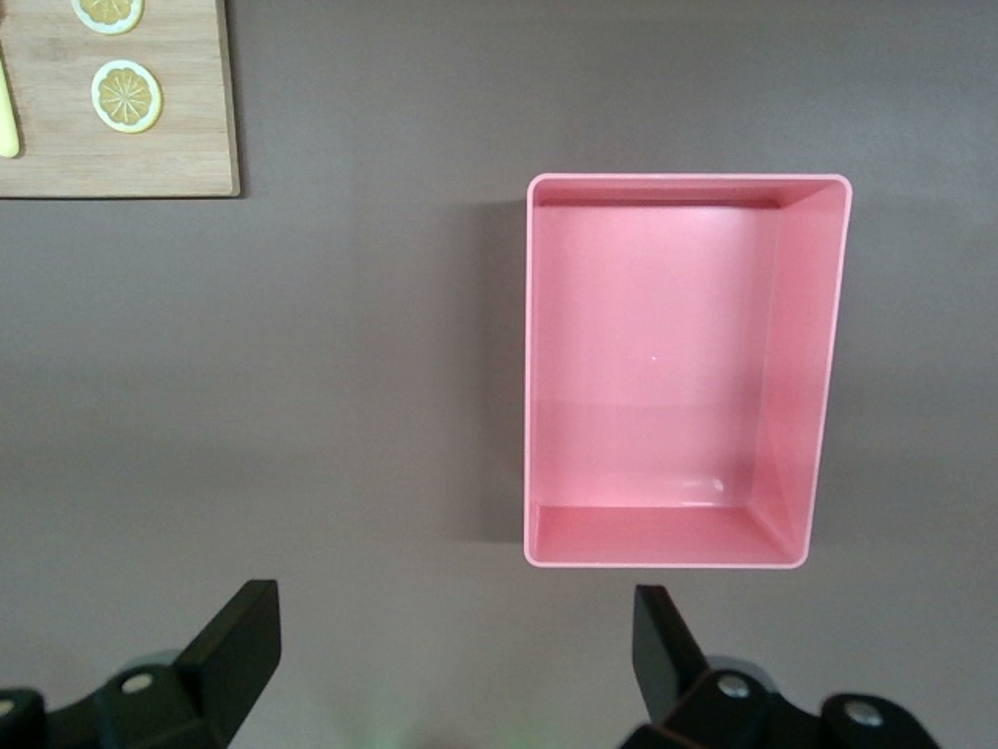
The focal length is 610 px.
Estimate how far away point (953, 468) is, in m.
0.589
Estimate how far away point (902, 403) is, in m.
0.576
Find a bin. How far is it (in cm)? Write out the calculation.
Pixel: (813, 375)
Edges: (526, 370), (830, 372)
Size in pixels = √((830 − 526)² + (372 − 370)²) = 304 px
True size ≈ 25.7 cm
Depth = focal length × true size / size in pixels = 610 × 25.7 / 304 = 51.6 cm
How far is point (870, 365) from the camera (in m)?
0.569
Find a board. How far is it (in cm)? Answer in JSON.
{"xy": [170, 94], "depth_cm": 52.3}
